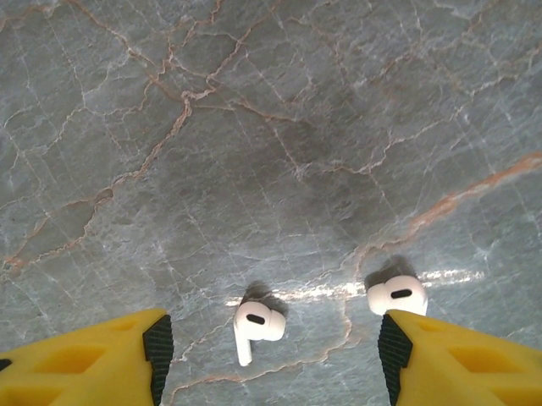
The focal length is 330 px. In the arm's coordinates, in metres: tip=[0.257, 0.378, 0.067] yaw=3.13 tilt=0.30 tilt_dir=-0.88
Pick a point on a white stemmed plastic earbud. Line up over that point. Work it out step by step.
White stemmed plastic earbud: at (257, 323)
Where the gripper would land: (297, 257)
Gap right in the picture ≈ -0.015 m
Gap up in the picture ≈ -0.025 m
Picture right, in the arm's axes = (cos(yaw), sin(yaw)) = (cos(3.13), sin(3.13)) = (-1.000, 0.012)
Picture up, in the arm's axes = (-sin(yaw), cos(yaw)) = (-0.012, -1.000)
Move = gap right · picture right + gap up · picture up = -0.015 · (-1.000, 0.012) + (-0.025) · (-0.012, -1.000) = (0.015, 0.025) m
Goal = tip + move = (0.257, 0.378) + (0.015, 0.025) = (0.272, 0.403) m
Distance to move = √(0.015² + 0.025²) = 0.029 m
Lined up before moving (within 0.02 m)? 0.029 ≥ 0.02, so no
